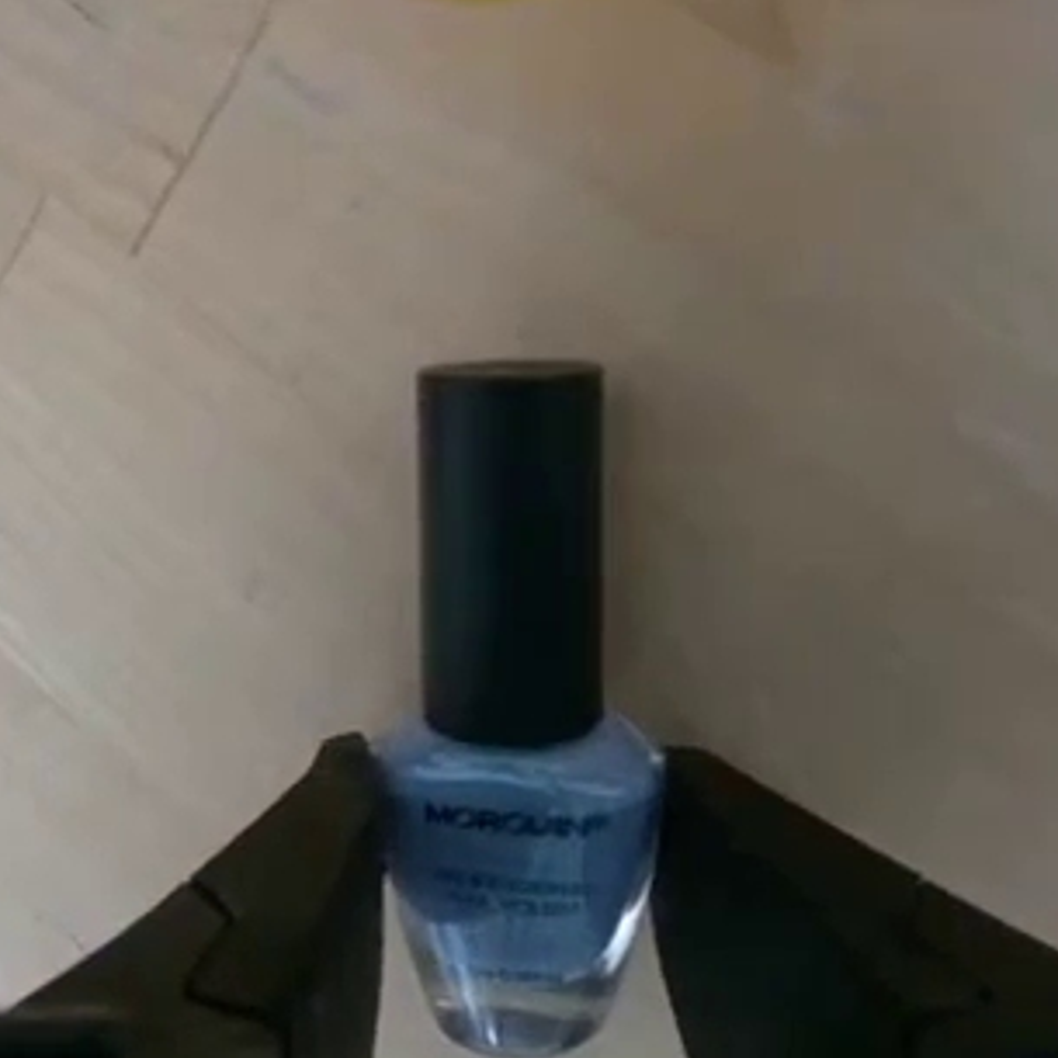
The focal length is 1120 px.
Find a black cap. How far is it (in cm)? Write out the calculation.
Location: (508, 411)
Edges: (511, 362), (511, 744)
Apparent size = 744 - 362 = 382 px
Real size ≈ 2.8 cm
Distance from the camera = focal length · real size / apparent size = 1120 · 2.8 / 382 = 8.2 cm
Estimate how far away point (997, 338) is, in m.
0.078
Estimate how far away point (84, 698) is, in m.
0.097
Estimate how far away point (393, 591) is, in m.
0.090
